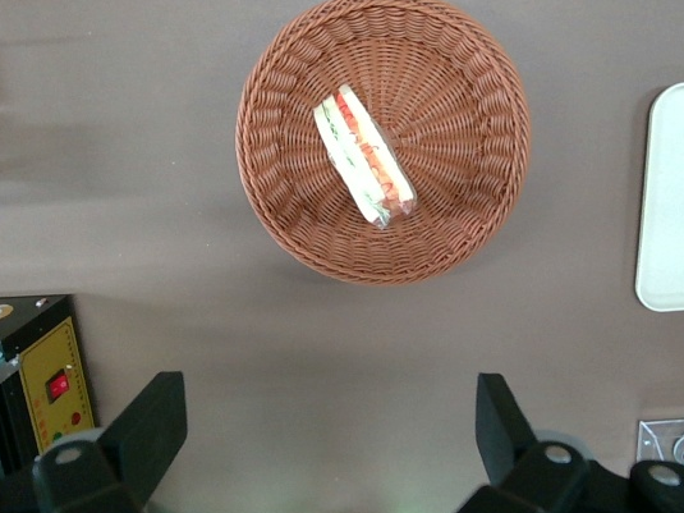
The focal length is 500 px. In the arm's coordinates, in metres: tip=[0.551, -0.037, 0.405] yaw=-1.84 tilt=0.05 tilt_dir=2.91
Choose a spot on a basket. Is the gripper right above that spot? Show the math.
Basket: pixel (471, 50)
Spot straight below the gripper: (358, 188)
Gap right in the image ≈ 0.114 m
Gap up in the image ≈ 0.143 m
Image right, in the arm's axes = (cos(yaw), sin(yaw)) = (cos(-1.84), sin(-1.84)) = (-0.266, -0.964)
Image up, in the arm's axes = (-sin(yaw), cos(yaw)) = (0.964, -0.266)
Move = gap right × image right + gap up × image up = 0.114 × (-0.266, -0.964) + 0.143 × (0.964, -0.266) = (0.108, -0.148) m
Goal = tip + move = (0.551, -0.037) + (0.108, -0.148) = (0.659, -0.185) m
Distance to move = √(0.108² + (-0.148)²) = 0.183 m
Lined up (within 0.02 m)? 0.183 ≥ 0.02, so no
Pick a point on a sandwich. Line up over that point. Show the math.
Sandwich: pixel (365, 157)
Spot straight below the gripper: (358, 188)
Gap right in the image ≈ 0.009 m
Gap up in the image ≈ 0.044 m
Image right, in the arm's axes = (cos(yaw), sin(yaw)) = (cos(-1.84), sin(-1.84)) = (-0.266, -0.964)
Image up, in the arm's axes = (-sin(yaw), cos(yaw)) = (0.964, -0.266)
Move = gap right × image right + gap up × image up = 0.009 × (-0.266, -0.964) + 0.044 × (0.964, -0.266) = (0.040, -0.020) m
Goal = tip + move = (0.551, -0.037) + (0.040, -0.020) = (0.591, -0.057) m
Distance to move = √(0.040² + (-0.020)²) = 0.045 m
Lined up before moving (within 0.02 m)? 0.045 ≥ 0.02, so no
